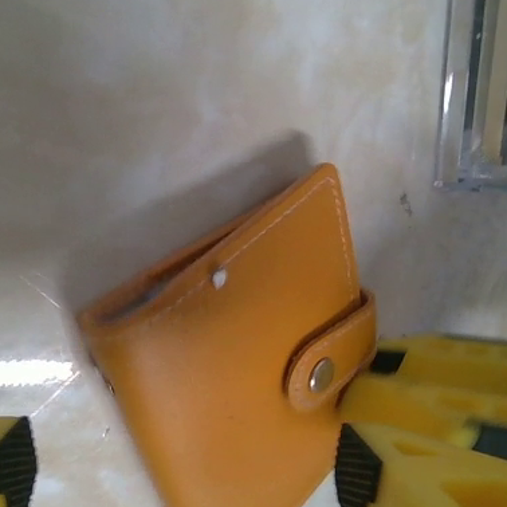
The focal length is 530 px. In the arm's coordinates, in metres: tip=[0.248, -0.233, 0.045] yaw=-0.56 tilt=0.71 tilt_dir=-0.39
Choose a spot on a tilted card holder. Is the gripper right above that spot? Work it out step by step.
Tilted card holder: pixel (223, 376)
Where the gripper would land: (126, 396)
Gap right in the image ~ 0.025 m
Gap up in the image ~ -0.003 m
Image right, in the arm's axes = (cos(yaw), sin(yaw)) = (cos(-0.56), sin(-0.56)) = (0.847, -0.531)
Image up, in the arm's axes = (-sin(yaw), cos(yaw)) = (0.531, 0.847)
Move = gap right * image right + gap up * image up = 0.025 * (0.847, -0.531) + (-0.003) * (0.531, 0.847) = (0.020, -0.016) m
New position = tip + move = (0.248, -0.233) + (0.020, -0.016) = (0.268, -0.249) m
Distance to move = sqrt(0.020**2 + (-0.016)**2) = 0.026 m
Lined up (within 0.02 m)? 0.026 >= 0.02, so no
